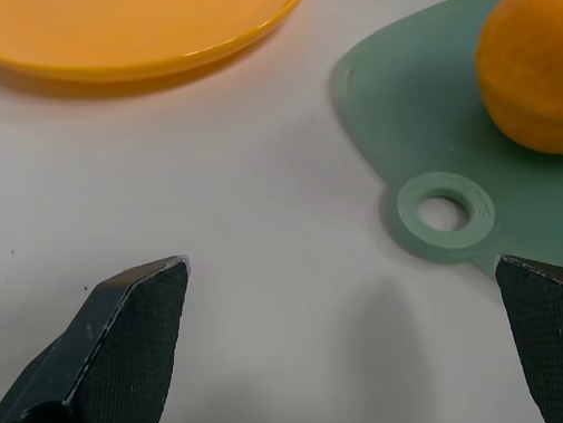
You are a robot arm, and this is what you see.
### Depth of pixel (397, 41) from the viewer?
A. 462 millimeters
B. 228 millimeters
B.

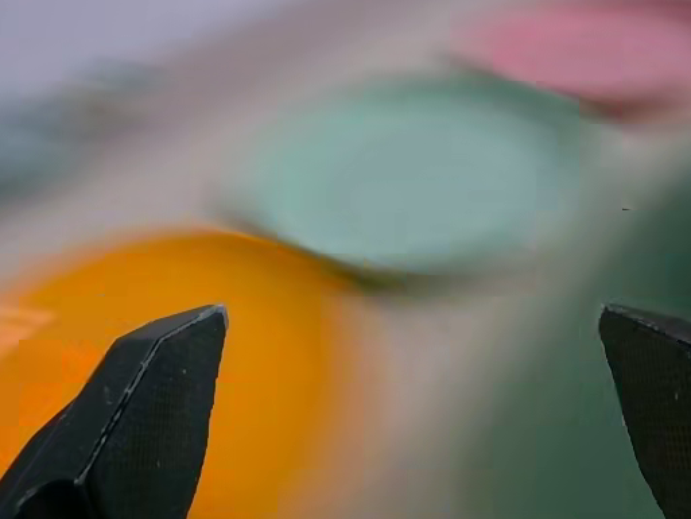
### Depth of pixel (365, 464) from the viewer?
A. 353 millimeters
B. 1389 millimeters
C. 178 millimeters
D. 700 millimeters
C.

